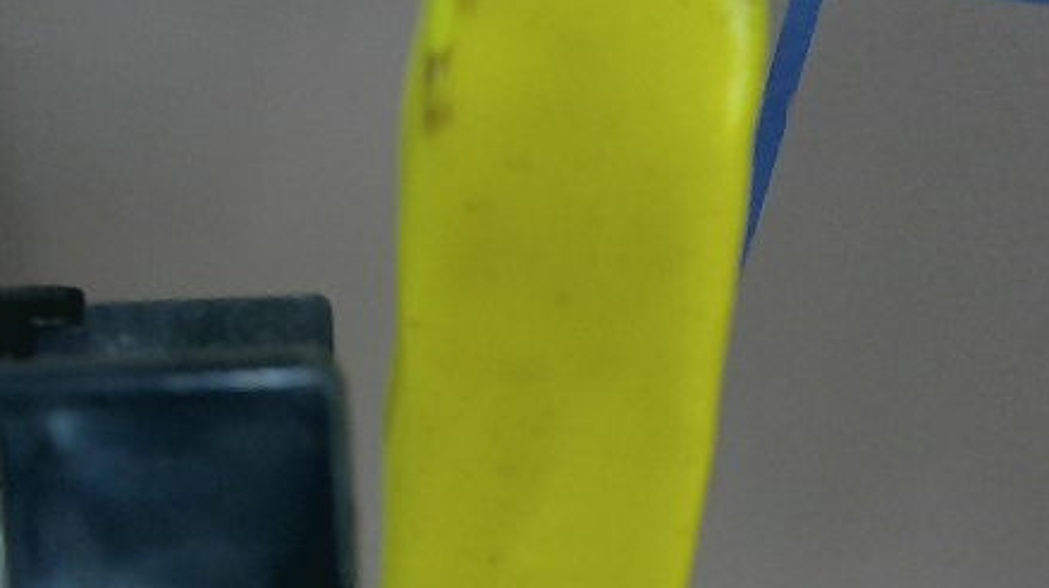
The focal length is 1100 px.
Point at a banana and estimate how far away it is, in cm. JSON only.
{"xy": [584, 80], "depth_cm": 9.4}
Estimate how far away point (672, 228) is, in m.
0.098
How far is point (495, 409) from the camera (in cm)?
10.3
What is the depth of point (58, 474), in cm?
9.2
